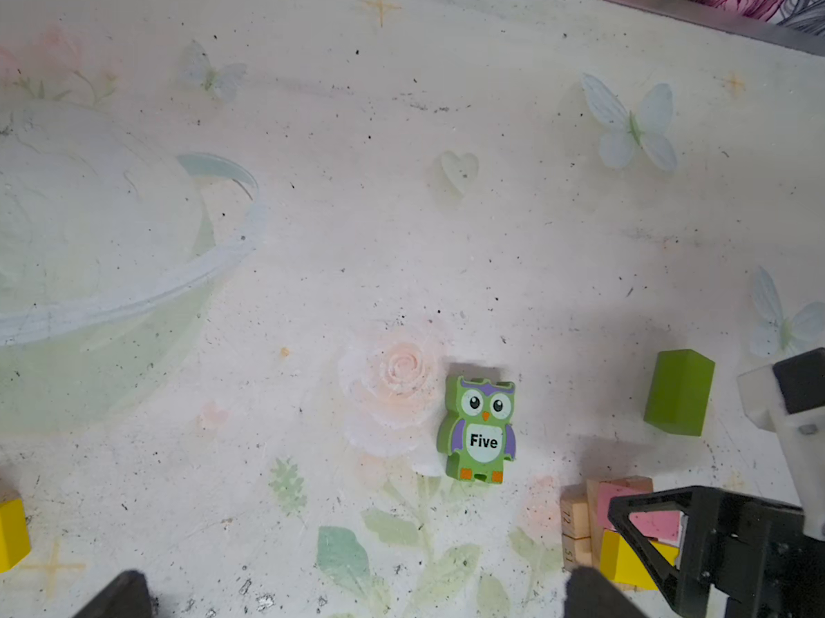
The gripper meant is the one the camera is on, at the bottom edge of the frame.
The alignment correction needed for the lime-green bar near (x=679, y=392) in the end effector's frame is 26.1cm right and 12.1cm down.
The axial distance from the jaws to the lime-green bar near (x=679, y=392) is 25.2cm.
